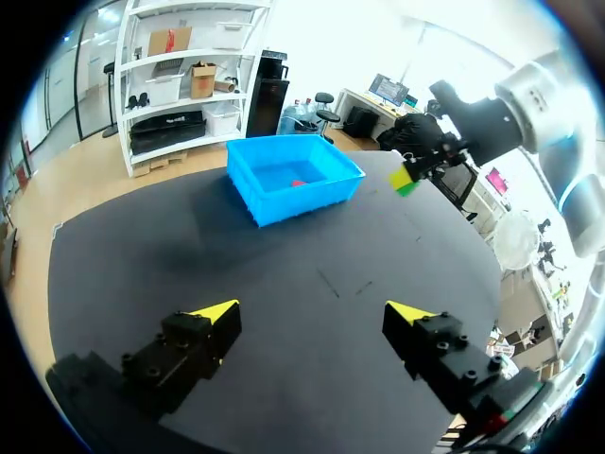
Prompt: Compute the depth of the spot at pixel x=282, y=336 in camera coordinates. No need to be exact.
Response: 210 millimetres

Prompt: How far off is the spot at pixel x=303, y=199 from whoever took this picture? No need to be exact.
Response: 319 millimetres

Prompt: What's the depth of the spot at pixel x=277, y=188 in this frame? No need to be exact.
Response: 373 millimetres

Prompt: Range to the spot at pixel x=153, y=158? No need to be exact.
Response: 1246 millimetres

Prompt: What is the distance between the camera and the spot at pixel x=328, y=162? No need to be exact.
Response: 436 millimetres

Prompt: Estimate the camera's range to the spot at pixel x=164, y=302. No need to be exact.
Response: 188 millimetres

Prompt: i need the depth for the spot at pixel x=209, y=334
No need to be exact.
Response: 68 millimetres

